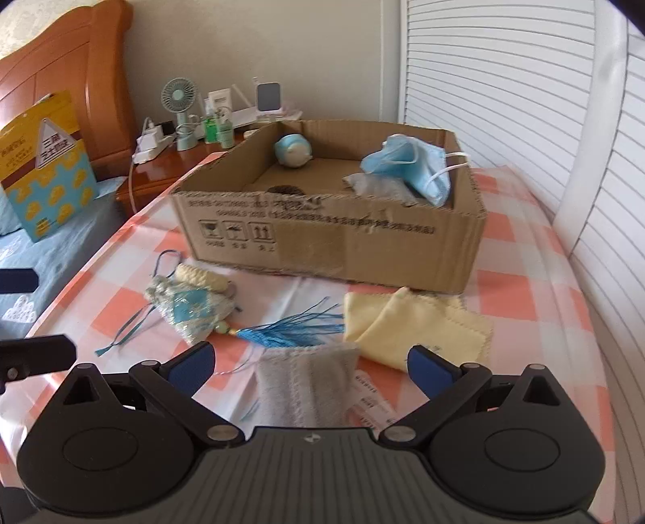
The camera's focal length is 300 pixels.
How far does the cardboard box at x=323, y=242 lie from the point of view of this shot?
I'd estimate 224 mm.
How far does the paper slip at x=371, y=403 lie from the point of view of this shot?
I'd estimate 173 mm.
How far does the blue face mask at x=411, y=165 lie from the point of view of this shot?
I'd estimate 307 mm.
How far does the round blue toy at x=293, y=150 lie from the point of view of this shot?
I'd estimate 366 mm.
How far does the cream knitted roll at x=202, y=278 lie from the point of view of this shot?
I'd estimate 224 mm.
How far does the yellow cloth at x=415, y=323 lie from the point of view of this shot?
I'd estimate 206 mm.
